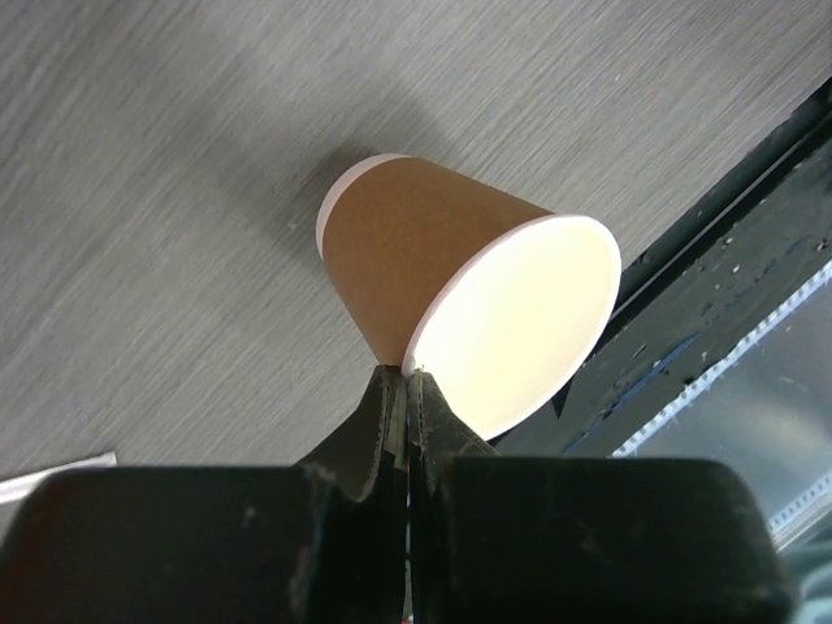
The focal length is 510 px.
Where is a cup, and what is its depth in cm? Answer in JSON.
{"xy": [486, 291], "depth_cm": 18.6}
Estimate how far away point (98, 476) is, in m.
0.03
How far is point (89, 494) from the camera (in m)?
0.03
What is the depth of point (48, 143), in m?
0.18
